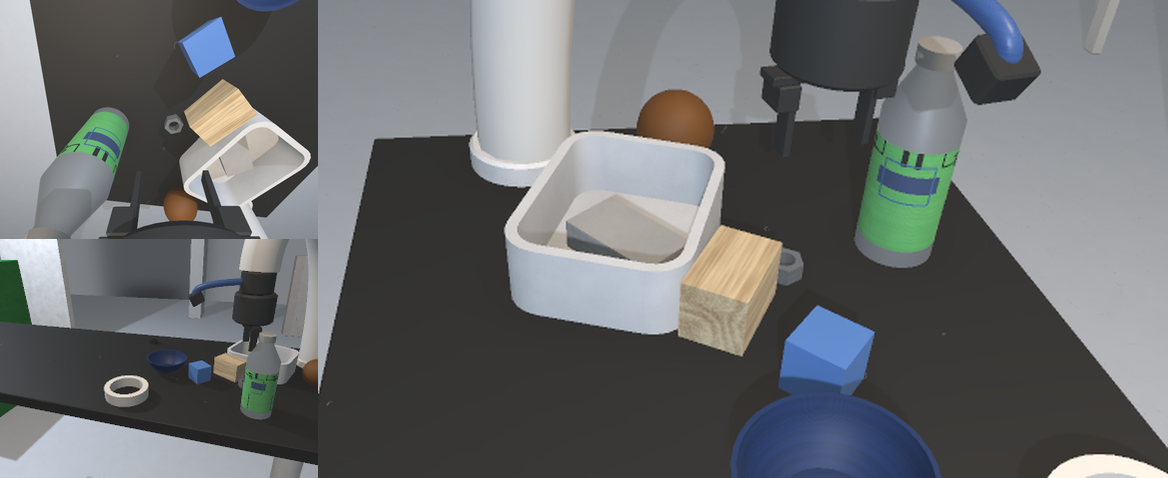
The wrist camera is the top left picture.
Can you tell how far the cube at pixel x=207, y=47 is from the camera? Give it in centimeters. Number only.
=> 15.0
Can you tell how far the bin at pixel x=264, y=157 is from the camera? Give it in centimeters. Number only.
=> 26.5
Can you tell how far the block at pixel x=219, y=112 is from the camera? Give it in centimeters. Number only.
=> 18.0
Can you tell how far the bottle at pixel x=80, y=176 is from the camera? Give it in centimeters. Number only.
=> 12.0
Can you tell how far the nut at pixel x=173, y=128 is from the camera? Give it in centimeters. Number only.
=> 23.7
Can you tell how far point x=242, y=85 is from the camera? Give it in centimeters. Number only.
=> 21.1
